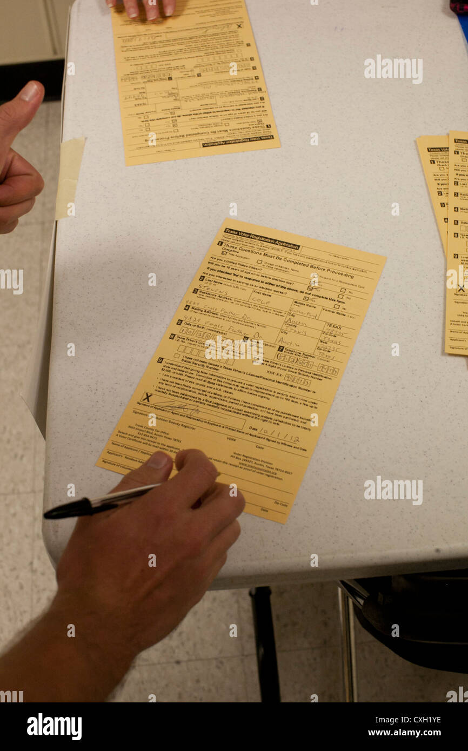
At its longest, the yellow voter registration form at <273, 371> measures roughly 0.234 metres.
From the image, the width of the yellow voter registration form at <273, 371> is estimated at 0.138 metres.
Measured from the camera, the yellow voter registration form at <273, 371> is 0.565 metres away.
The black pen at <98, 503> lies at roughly 0.479 metres from the camera.
